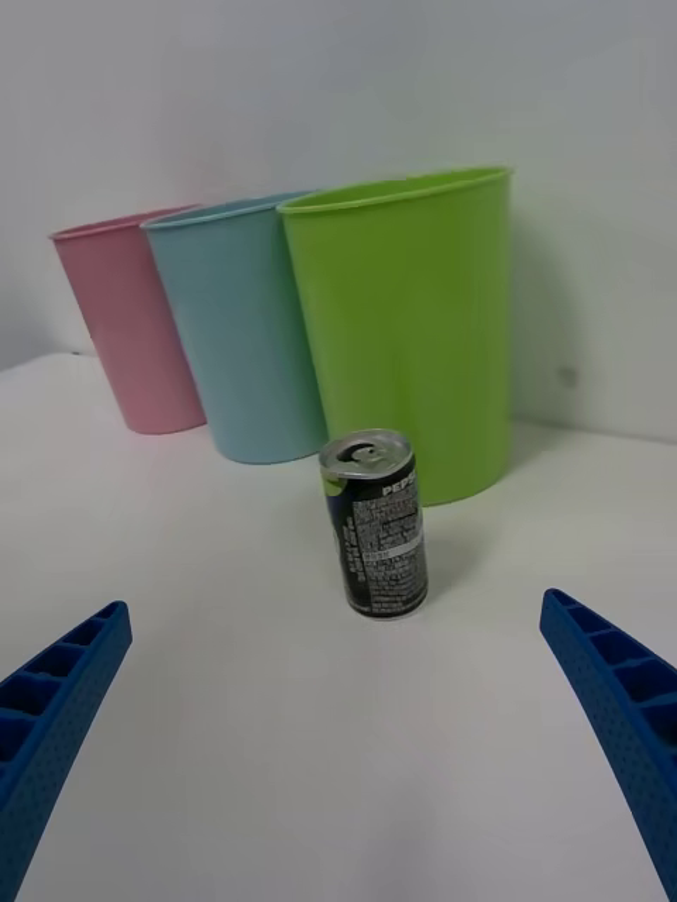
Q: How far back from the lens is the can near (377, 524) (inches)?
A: 11.8 inches, roughly.
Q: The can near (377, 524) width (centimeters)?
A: I'd put it at 5.0 centimeters.
